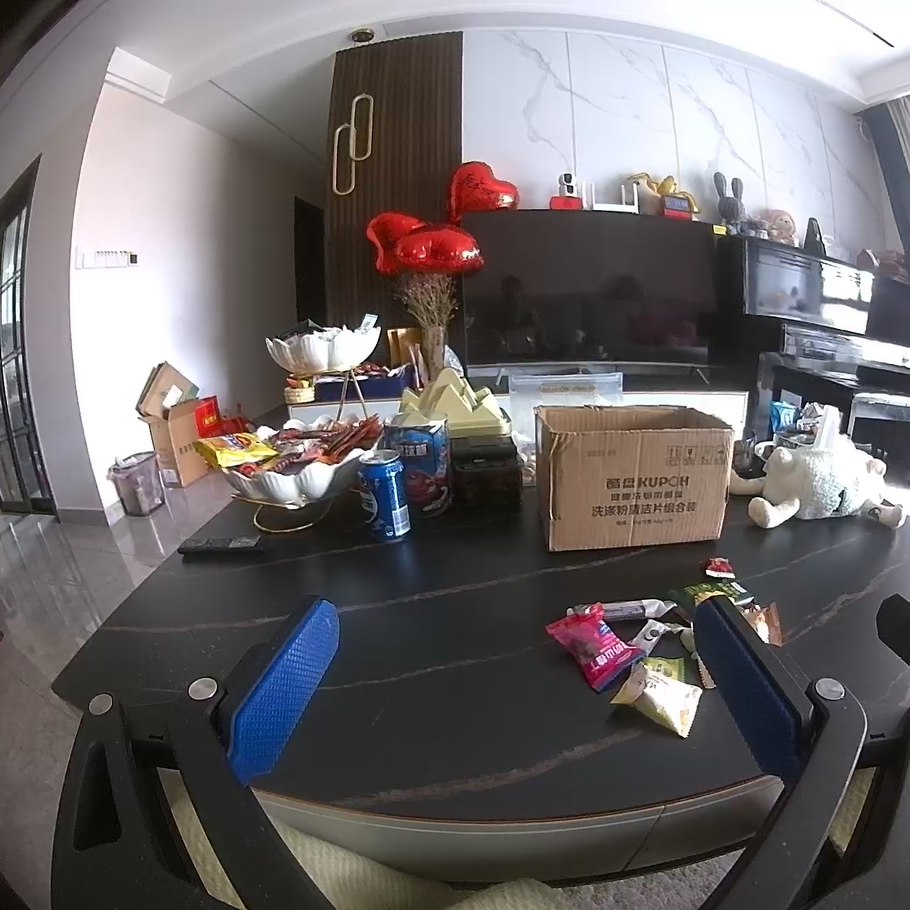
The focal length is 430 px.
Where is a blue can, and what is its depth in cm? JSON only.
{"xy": [382, 484], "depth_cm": 52.1}
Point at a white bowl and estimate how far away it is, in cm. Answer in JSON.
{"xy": [332, 348], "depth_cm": 59.6}
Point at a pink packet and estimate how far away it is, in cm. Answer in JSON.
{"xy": [584, 633], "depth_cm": 35.1}
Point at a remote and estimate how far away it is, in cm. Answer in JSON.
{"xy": [199, 544], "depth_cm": 50.8}
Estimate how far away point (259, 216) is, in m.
2.526
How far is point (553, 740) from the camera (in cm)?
27.6
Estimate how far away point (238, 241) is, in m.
2.336
